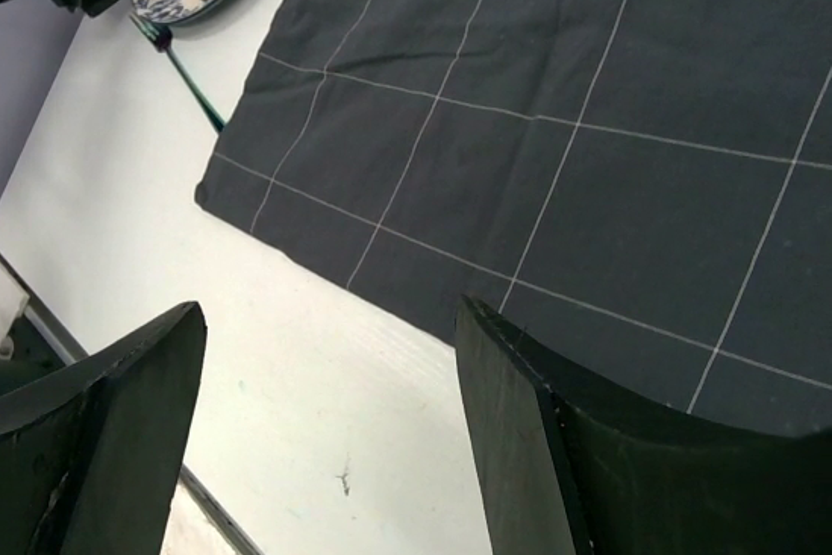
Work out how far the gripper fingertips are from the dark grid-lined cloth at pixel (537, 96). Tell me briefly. The distance from the fingertips to the dark grid-lined cloth at pixel (537, 96) is 23.5 centimetres.
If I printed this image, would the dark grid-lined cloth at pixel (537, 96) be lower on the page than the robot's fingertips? No.
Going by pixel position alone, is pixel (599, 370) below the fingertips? Yes.
